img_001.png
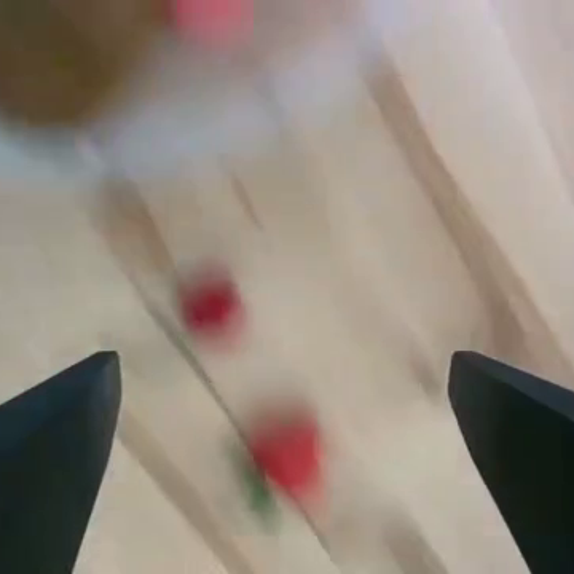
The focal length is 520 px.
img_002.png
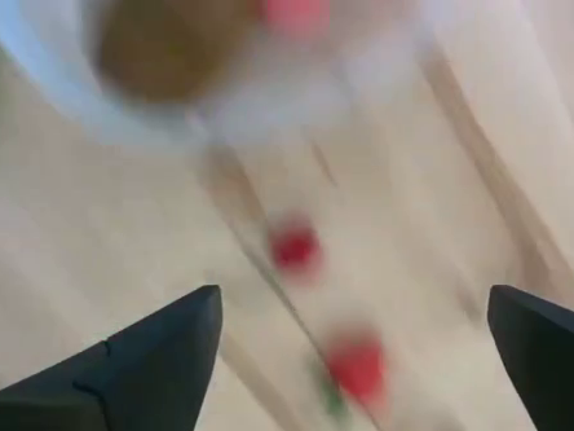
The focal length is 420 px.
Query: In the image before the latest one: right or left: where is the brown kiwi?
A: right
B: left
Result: B
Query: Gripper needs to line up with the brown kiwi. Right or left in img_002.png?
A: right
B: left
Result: B
